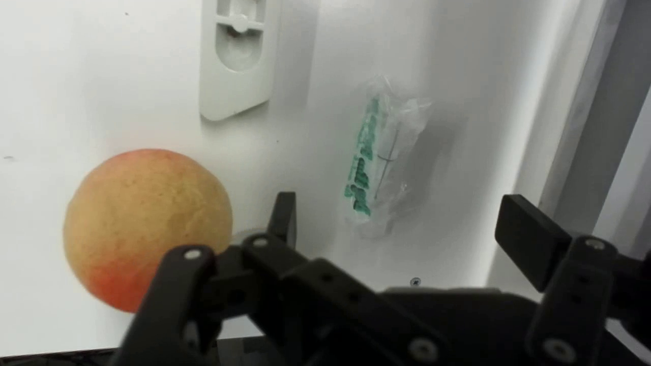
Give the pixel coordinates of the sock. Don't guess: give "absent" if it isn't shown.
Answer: absent
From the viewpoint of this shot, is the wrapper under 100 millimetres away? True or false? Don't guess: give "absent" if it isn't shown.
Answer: False.
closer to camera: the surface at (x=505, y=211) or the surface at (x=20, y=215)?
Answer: The surface at (x=505, y=211).
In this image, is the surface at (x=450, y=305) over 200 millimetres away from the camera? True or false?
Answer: False.
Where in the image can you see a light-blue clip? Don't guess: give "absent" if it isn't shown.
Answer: absent
